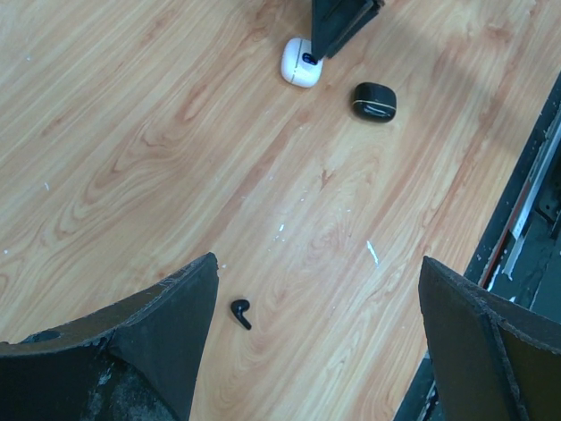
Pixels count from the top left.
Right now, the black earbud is 245 millimetres from the gripper tips.
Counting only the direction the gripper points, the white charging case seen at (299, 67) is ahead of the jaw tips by 314 millimetres.
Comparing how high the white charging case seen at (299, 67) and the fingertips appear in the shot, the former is higher.
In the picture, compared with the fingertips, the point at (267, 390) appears lower.
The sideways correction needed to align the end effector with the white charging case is 24 millimetres to the left.
